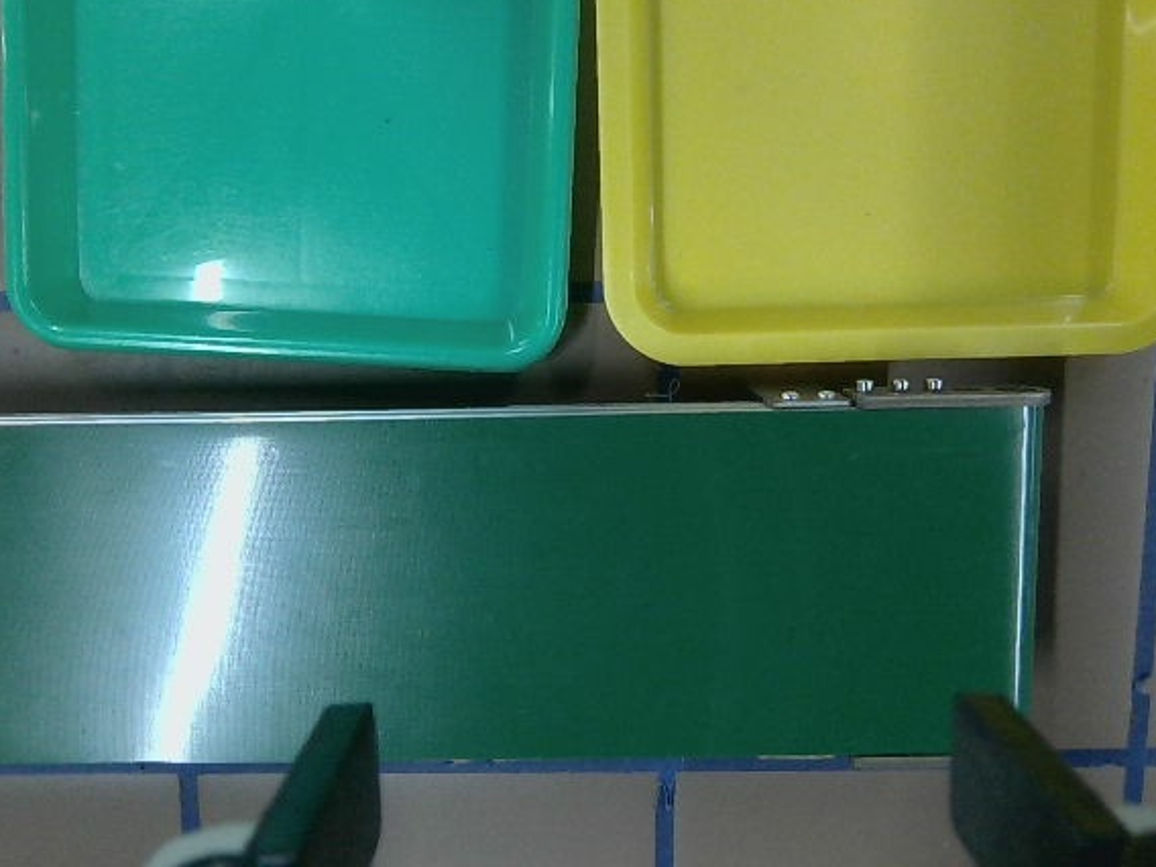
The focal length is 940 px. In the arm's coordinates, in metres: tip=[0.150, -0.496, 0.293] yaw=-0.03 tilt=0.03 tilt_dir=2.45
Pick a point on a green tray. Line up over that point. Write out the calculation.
Green tray: pixel (292, 104)
Where the gripper would land: (631, 477)
Gap right in the image ≈ -0.154 m
Gap up in the image ≈ 0.165 m
Image right, in the arm's axes = (cos(yaw), sin(yaw)) = (cos(-0.03), sin(-0.03)) = (1.000, -0.030)
Image up, in the arm's axes = (-sin(yaw), cos(yaw)) = (0.030, 1.000)
Move = gap right * image right + gap up * image up = -0.154 * (1.000, -0.030) + 0.165 * (0.030, 1.000) = (-0.149, 0.170) m
Goal = tip + move = (0.150, -0.496) + (-0.149, 0.170) = (0.001, -0.326) m
Length of the move = sqrt((-0.149)^2 + 0.170^2) = 0.226 m
Lined up before the move (within 0.02 m)? 0.226 >= 0.02, so no
